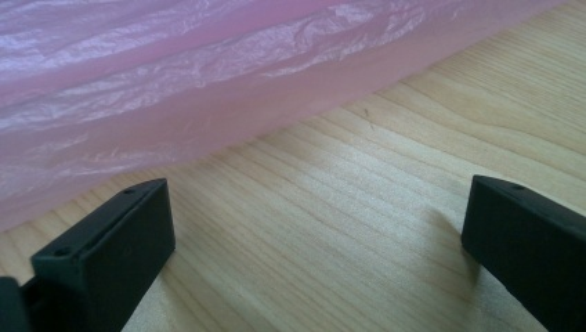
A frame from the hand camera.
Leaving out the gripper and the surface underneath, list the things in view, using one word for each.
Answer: Plastic
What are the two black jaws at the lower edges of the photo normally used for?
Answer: Gripping objects
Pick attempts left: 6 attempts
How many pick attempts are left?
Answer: 6 attempts
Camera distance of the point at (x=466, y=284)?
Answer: It's 8.9 cm away.
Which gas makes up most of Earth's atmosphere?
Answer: Nitrogen
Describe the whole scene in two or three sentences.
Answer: A crinkled, shiny pink sheet of thin plastic stretches across the top of the view, resting on a pale wood-grain surface. Two black gripper jaws reach in from the lower left and right, with nothing held between them.
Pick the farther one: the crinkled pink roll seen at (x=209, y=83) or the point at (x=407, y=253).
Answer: The farther one is the crinkled pink roll seen at (x=209, y=83).
